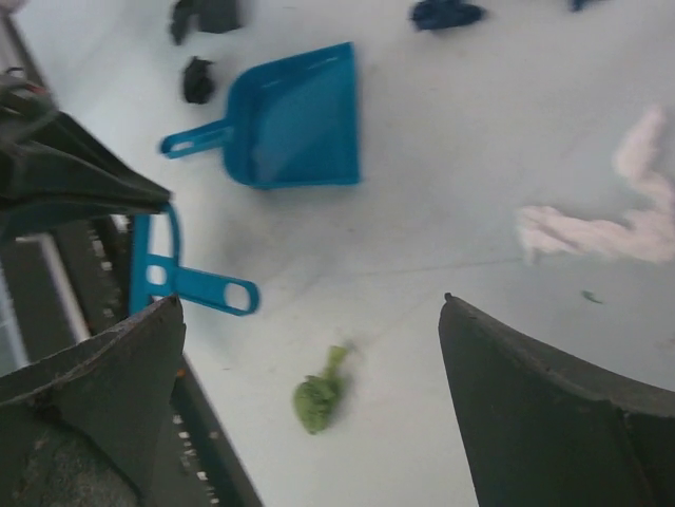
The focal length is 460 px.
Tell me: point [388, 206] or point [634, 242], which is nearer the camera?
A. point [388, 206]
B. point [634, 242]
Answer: B.
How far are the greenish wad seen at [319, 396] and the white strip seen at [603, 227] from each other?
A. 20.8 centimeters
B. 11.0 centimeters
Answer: A.
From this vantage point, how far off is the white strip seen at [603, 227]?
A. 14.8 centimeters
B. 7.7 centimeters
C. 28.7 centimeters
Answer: C.
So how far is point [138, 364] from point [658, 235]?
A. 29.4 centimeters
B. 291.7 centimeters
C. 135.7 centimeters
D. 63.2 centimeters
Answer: A.
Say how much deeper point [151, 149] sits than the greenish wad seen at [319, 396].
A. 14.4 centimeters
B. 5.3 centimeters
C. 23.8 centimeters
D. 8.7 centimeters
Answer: A.
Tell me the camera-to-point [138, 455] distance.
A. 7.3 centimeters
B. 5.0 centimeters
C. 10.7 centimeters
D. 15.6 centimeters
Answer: C.
